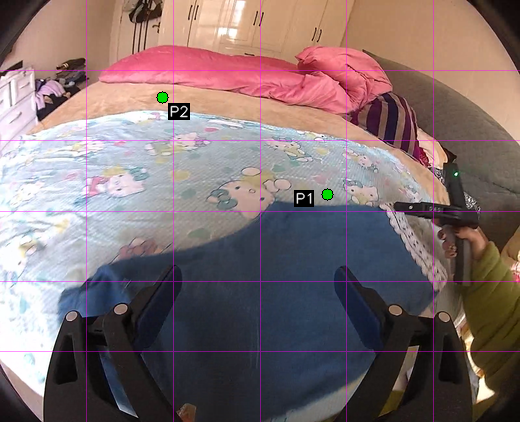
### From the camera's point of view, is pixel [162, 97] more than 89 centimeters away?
nope

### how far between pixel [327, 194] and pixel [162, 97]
63.5 centimeters

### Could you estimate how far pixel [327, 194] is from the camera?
34.7 centimeters

